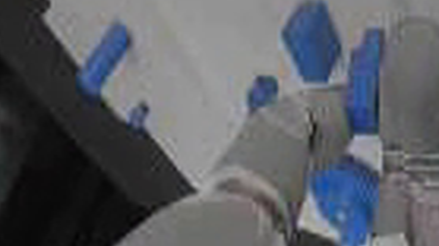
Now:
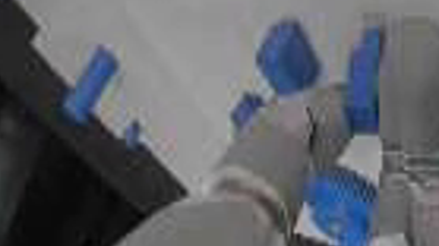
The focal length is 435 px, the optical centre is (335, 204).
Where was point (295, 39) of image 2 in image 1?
[321, 18]
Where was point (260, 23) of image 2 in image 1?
[286, 2]
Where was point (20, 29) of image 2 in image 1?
[29, 2]
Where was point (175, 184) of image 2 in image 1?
[175, 175]
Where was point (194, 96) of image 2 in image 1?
[206, 77]
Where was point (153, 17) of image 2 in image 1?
out of view
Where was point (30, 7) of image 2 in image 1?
out of view
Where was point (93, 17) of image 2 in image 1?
out of view
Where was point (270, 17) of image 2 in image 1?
out of view
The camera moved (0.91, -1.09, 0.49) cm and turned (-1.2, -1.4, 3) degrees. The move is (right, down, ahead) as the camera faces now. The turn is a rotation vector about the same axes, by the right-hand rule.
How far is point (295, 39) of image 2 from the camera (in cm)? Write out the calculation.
In image 1: (321, 18)
Lens distortion: too large to triangulate
Estimated depth ≈ 14.4 cm
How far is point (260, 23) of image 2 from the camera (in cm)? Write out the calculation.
In image 1: (286, 2)
Lens distortion: too large to triangulate
Estimated depth ≈ 16.1 cm
